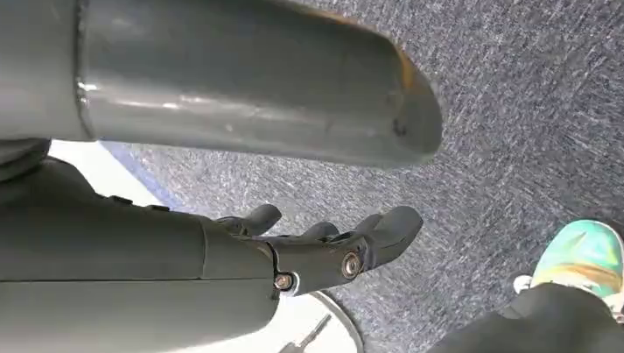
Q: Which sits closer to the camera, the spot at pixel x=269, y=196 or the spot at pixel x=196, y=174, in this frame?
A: the spot at pixel x=269, y=196
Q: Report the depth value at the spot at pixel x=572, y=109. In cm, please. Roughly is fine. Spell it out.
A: fifty-three centimetres
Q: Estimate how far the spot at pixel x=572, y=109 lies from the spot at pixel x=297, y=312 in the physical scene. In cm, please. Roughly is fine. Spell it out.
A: eighty-eight centimetres
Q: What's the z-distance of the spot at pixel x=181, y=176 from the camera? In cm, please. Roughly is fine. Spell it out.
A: one hundred thirty centimetres
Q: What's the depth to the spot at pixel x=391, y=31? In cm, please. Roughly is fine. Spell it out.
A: sixty-five centimetres
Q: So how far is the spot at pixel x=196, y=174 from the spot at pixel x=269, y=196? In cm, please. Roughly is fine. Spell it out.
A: thirty-three centimetres
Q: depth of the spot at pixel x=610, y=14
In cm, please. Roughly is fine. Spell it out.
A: forty-seven centimetres
